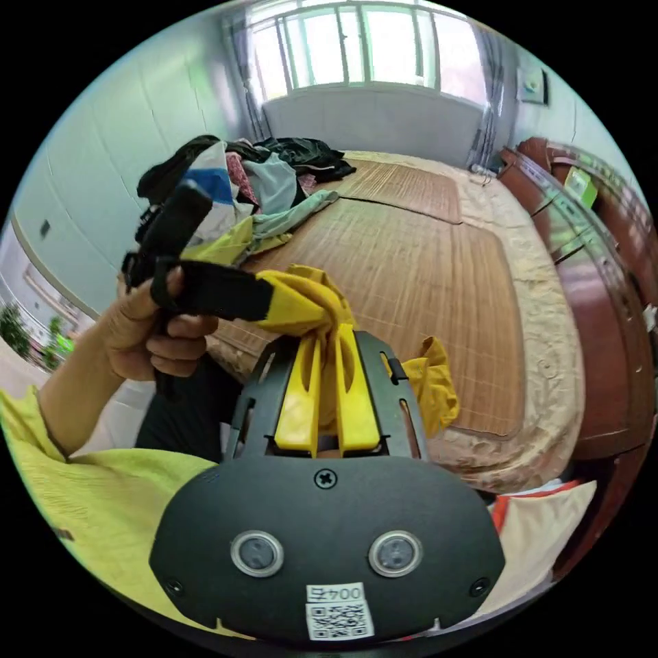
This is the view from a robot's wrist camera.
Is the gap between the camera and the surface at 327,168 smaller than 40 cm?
nope

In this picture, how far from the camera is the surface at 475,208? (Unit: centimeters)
Depth: 77.8 cm.

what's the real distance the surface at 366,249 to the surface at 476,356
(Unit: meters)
It's about 0.513 m.

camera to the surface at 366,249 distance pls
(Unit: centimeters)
Roughly 66.2 cm.

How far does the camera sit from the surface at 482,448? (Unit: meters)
About 0.336 m.

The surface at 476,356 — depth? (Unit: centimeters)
The depth is 44.1 cm.

